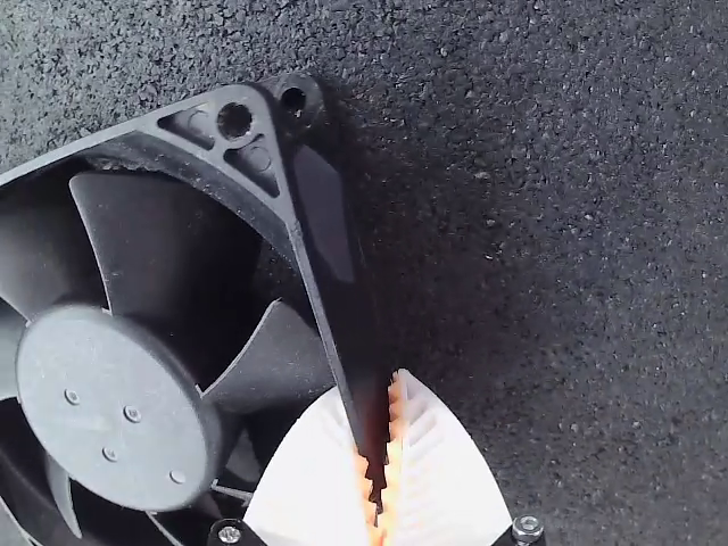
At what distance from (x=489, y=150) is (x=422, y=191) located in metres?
0.014

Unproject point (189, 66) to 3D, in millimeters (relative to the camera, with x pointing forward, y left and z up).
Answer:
(102, 33, 40)

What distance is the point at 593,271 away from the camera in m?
0.105

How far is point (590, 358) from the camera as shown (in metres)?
0.112

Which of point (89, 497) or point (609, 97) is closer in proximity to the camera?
point (609, 97)

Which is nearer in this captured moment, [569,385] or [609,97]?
[609,97]

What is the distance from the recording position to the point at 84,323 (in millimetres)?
87

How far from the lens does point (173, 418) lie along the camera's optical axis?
0.299 feet

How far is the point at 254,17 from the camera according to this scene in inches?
3.82

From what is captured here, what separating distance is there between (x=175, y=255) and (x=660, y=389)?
9.4 centimetres

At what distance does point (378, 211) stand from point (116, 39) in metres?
0.061

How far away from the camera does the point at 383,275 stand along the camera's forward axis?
112 millimetres

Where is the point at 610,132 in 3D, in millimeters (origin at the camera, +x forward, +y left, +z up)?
(95, -40, 26)

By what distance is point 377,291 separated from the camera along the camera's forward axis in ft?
0.374

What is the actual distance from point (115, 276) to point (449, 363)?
6.3 centimetres

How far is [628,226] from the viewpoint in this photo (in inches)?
3.98

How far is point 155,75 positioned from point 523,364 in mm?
88

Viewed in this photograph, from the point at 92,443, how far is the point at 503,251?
0.080m

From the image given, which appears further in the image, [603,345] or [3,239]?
[603,345]

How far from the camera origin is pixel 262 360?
0.302ft

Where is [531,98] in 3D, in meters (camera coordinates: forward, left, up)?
(0.096, -0.026, 0.031)
